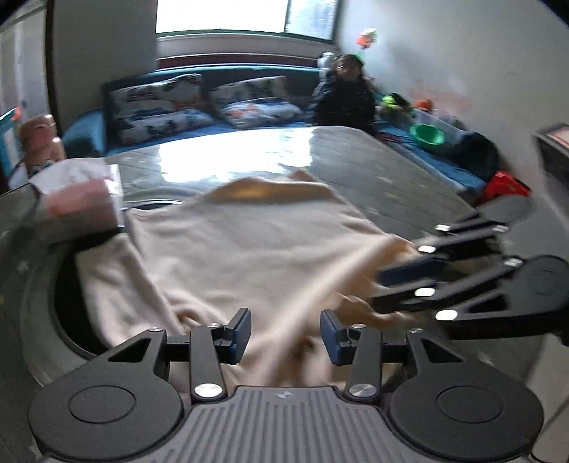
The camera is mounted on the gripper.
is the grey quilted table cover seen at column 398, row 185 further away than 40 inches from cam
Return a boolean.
False
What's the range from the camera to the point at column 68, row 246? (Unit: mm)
266 millimeters
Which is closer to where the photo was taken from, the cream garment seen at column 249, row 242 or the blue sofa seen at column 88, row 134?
The cream garment
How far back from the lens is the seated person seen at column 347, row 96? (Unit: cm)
163.7 centimeters
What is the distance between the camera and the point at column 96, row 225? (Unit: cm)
27.8 centimeters
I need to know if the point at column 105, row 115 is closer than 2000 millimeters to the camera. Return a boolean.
True
